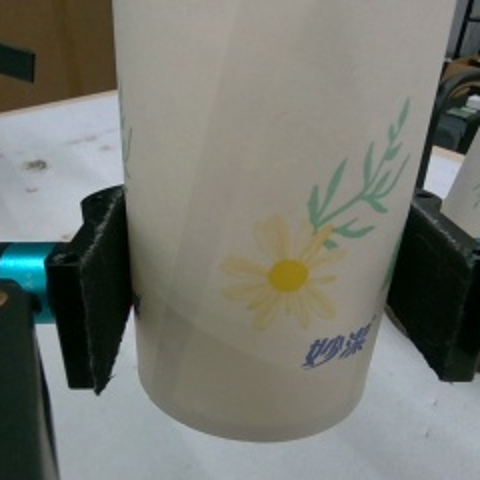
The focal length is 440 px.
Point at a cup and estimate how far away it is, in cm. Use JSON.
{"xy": [277, 89], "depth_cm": 5.6}
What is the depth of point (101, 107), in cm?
59.1
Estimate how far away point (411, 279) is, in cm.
8.2
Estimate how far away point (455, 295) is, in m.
0.070
